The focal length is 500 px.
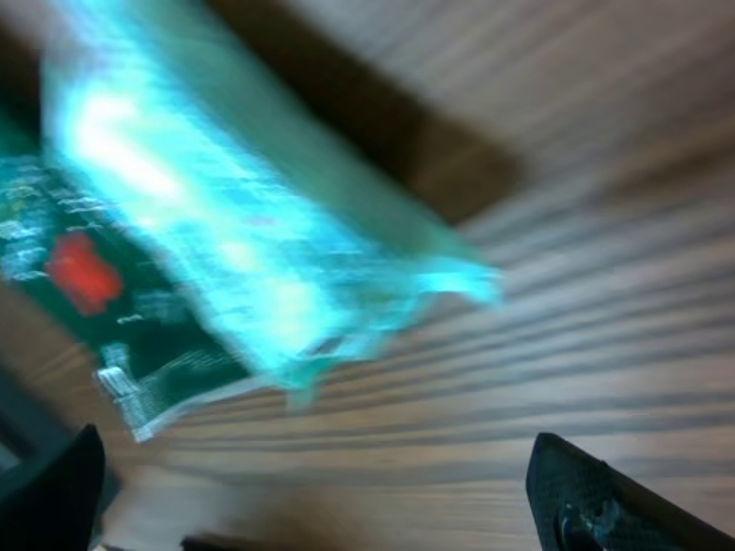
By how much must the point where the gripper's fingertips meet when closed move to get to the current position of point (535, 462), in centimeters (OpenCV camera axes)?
(4.1, 0.0, 0.2)

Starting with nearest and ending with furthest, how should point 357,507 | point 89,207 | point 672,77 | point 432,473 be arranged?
point 672,77, point 89,207, point 432,473, point 357,507

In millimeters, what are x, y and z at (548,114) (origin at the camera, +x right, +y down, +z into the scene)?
(36, -33, 104)

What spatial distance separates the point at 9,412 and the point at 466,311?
424 millimetres

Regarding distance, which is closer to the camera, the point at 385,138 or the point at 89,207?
the point at 385,138

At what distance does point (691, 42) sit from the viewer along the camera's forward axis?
0.290ft

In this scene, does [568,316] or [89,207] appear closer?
[568,316]

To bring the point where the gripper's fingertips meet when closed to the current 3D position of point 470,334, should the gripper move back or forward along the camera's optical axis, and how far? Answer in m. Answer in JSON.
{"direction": "forward", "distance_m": 0.054}

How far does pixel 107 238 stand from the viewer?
0.171 metres

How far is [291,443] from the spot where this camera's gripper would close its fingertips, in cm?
15.5

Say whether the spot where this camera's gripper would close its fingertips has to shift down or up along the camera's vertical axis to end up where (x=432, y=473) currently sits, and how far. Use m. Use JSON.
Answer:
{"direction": "down", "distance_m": 0.045}

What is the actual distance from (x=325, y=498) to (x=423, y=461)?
0.087 metres

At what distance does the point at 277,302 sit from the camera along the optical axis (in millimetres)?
129

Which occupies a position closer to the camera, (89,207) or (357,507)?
(89,207)

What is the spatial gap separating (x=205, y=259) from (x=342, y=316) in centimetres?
4.3

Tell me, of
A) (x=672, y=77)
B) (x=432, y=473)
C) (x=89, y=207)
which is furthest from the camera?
(x=432, y=473)

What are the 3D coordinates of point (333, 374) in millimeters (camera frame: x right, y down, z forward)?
(-14, 38, 190)

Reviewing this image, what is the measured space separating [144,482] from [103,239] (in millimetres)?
312

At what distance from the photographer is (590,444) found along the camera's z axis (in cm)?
15.6

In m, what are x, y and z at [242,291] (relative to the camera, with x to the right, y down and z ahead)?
(-0.034, 0.004, 0.134)

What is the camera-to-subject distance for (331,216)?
0.337 feet

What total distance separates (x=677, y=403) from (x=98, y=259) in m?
0.193

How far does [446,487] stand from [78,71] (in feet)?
0.630

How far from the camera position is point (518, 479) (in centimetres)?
18.1

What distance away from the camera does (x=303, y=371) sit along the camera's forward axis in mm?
144

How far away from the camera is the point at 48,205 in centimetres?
17.5

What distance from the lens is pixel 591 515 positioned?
78mm
